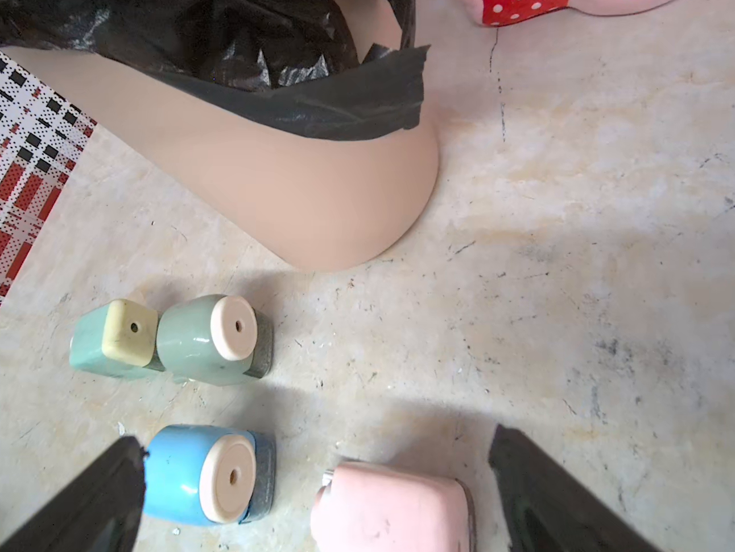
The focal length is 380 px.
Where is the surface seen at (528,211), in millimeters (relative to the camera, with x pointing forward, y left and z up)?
(322, -124, 50)

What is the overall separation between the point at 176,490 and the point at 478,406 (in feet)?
0.69

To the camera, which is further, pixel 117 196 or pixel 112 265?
pixel 117 196

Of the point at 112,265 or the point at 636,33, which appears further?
the point at 112,265

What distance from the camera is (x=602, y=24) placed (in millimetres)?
358

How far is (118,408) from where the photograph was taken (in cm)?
39.8

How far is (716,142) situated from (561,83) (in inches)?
4.56

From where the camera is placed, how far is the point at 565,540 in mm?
77

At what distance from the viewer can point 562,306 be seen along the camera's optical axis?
0.29m

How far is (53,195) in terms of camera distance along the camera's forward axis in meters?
0.68

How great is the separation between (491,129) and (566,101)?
0.06 meters

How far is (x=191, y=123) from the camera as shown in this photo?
18.1 centimetres

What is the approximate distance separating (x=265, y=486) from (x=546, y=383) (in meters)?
0.21

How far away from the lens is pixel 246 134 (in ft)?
0.64

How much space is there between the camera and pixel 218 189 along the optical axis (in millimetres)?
230

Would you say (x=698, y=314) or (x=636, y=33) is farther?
(x=636, y=33)

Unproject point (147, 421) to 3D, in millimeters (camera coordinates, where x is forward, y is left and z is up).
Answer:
(378, 230, -140)

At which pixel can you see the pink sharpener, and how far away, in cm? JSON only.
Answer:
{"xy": [391, 525], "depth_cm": 20.3}
